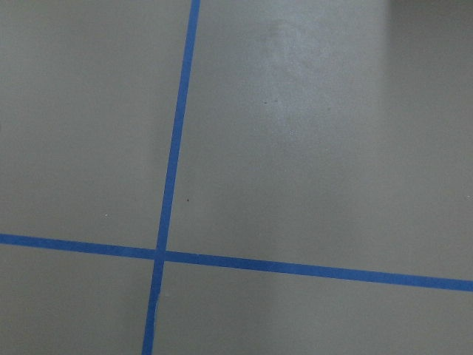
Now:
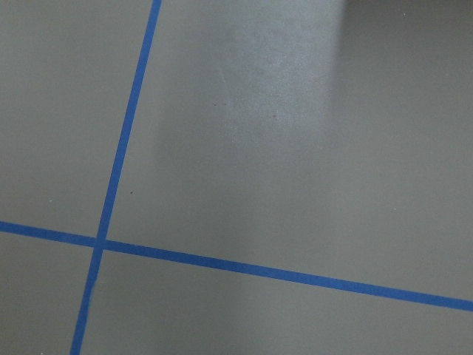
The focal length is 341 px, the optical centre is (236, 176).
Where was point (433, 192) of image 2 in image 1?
[462, 180]
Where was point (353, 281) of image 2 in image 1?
[382, 275]
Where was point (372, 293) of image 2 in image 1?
[402, 287]
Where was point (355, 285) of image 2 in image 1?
[384, 279]
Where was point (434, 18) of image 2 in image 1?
out of view
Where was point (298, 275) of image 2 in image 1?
[324, 271]
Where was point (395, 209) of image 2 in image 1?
[422, 199]
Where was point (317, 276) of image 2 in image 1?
[344, 271]
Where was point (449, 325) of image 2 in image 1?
out of view
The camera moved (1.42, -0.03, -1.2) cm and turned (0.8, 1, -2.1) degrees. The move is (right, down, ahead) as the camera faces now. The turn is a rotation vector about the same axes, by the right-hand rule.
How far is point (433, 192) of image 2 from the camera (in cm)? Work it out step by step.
In image 1: (462, 180)
Lens distortion: small
With the camera's turn undone = (462, 180) rotated by (-0.8, -1, 2.1) degrees = (453, 193)
Shift in x = 453 - 433 = 20 px
Pixels from centre = 453 - 236 = 217 px
Depth = (focal length × move right - pixels from centre × move ahead) / shift = (341 × 1.42 - 217 × (-1.2)) / 20 = (484.22 - (-260.4)) / 20 = 744.62 / 20 = 37.2 cm
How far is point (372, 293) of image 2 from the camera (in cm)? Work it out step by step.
In image 1: (402, 287)
Lens distortion: small
With the camera's turn undone = (402, 287) rotated by (-0.8, -1, 2.1) degrees = (391, 297)
Shift in x = 391 - 372 = 19 px
Pixels from centre = 391 - 236 = 155 px
Depth = (focal length × move right - pixels from centre × move ahead) / shift = (341 × 1.42 - 155 × (-1.2)) / 19 = (484.22 - (-186)) / 19 = 670.22 / 19 = 35.3 cm
